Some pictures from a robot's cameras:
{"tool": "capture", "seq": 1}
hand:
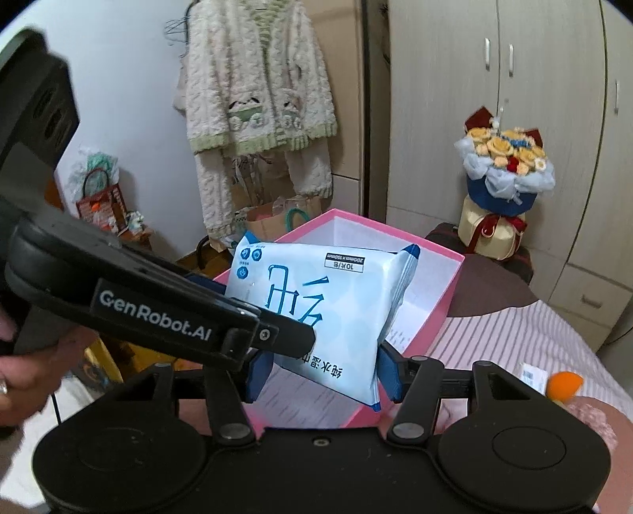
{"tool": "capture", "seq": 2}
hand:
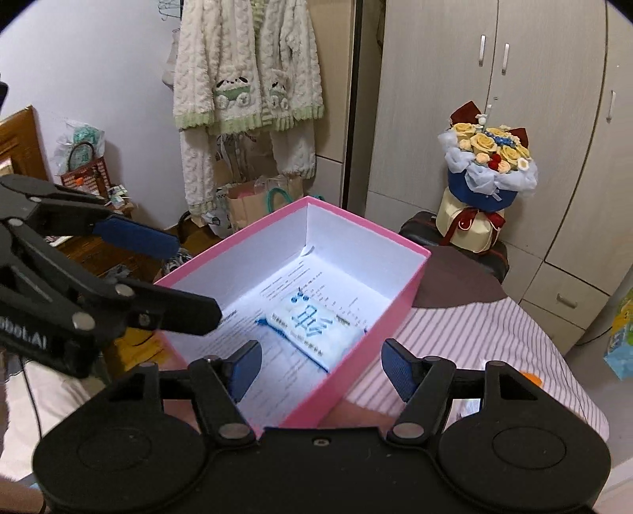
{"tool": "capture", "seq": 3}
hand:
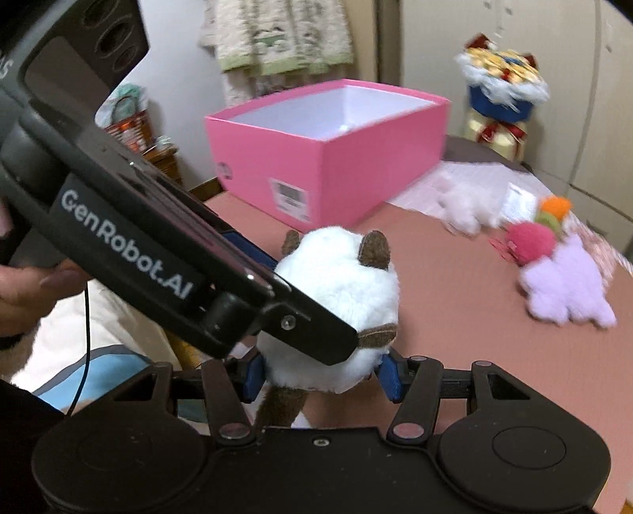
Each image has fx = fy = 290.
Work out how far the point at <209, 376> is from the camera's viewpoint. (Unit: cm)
It's 8.1 cm away.
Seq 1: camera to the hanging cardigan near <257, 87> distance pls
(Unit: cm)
That's 78.8 cm.
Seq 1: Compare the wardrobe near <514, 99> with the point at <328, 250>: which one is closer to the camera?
Pretty sure it's the point at <328, 250>.
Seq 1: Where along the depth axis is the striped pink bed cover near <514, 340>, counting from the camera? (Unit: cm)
The depth is 34.2 cm.
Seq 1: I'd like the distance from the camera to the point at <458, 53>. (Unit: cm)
Close to 60.9 cm.
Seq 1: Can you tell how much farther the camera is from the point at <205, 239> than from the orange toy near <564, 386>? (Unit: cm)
I'd say 137.5 cm.
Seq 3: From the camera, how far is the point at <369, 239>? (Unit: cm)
Maybe 13.1 cm.
